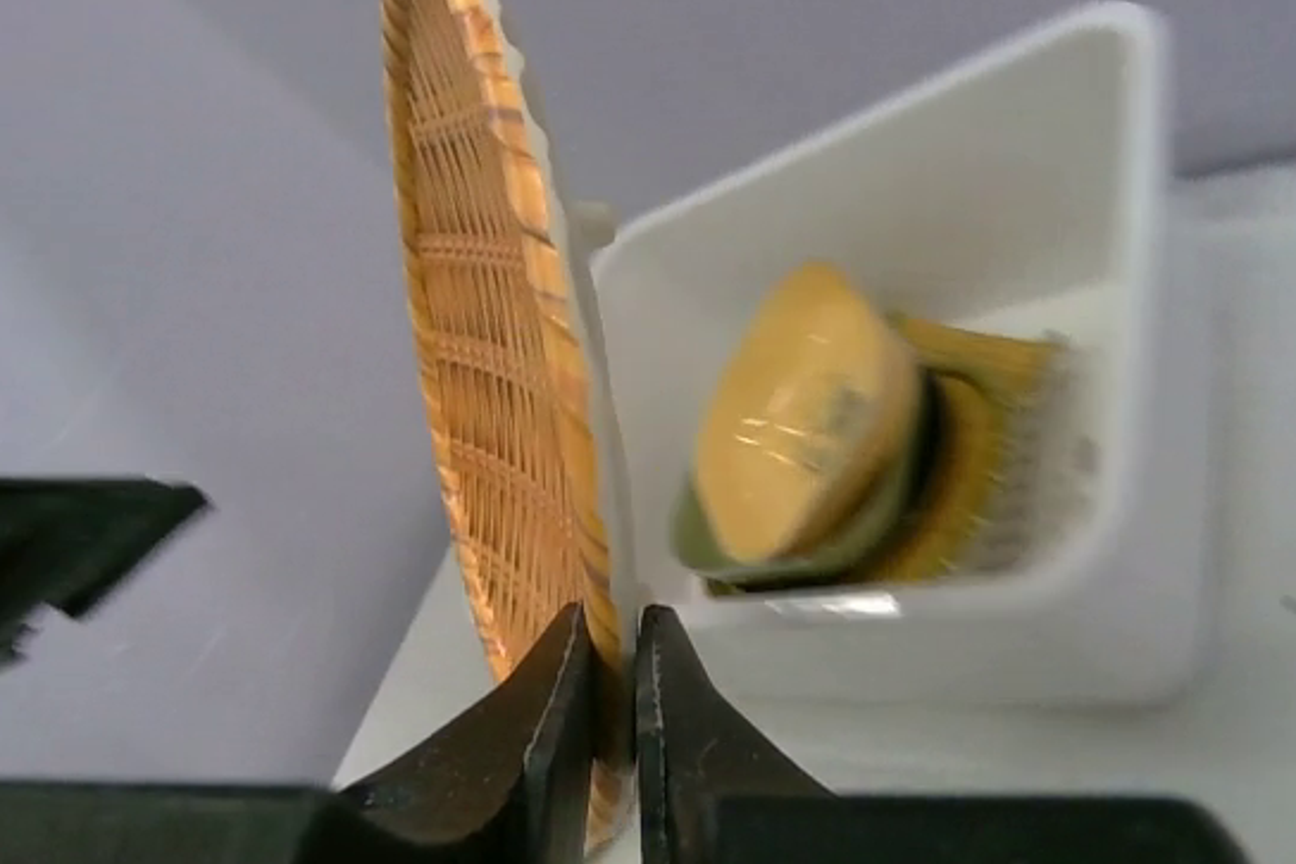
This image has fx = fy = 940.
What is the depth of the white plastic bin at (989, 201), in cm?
45.5
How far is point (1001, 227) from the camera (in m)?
0.488
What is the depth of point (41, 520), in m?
0.310
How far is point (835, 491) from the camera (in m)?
0.433
